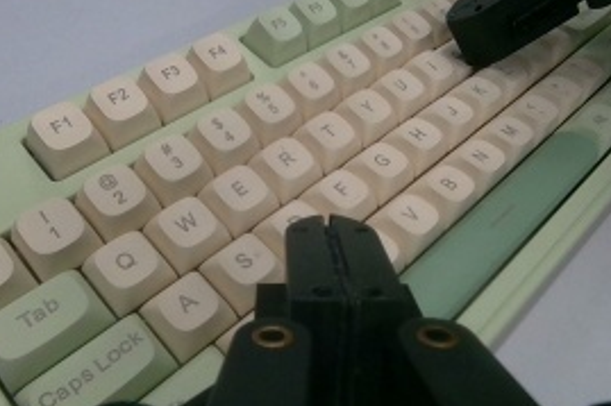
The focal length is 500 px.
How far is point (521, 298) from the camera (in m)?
0.141
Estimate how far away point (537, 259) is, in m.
0.148
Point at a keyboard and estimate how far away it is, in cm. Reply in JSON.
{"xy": [71, 246], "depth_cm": 12.4}
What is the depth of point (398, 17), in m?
0.193
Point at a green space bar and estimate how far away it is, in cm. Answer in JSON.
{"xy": [466, 257], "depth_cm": 13.9}
